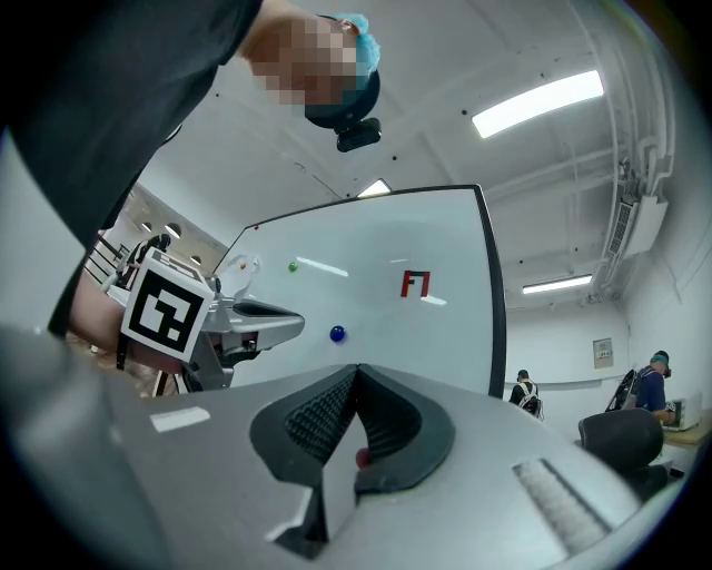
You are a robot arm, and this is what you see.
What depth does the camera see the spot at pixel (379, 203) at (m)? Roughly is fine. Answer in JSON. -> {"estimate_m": 0.48}
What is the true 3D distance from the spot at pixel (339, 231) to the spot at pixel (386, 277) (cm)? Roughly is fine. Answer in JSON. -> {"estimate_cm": 23}
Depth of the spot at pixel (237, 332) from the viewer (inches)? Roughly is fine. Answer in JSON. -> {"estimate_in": 5}
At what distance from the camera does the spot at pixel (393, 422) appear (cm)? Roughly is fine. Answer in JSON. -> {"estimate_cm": 7}
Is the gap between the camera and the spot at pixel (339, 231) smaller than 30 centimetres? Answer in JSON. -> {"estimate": false}
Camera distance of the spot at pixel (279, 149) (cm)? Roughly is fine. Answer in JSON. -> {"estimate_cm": 213}
